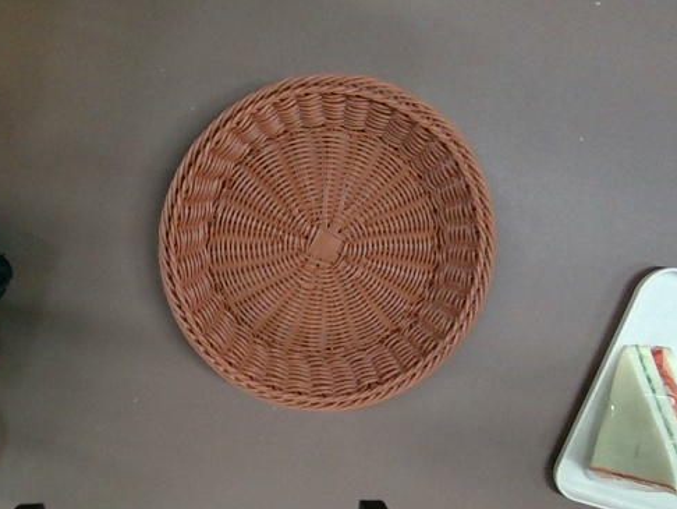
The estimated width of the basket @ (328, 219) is 11.5 in.
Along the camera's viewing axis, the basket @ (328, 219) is 19.9 in out.
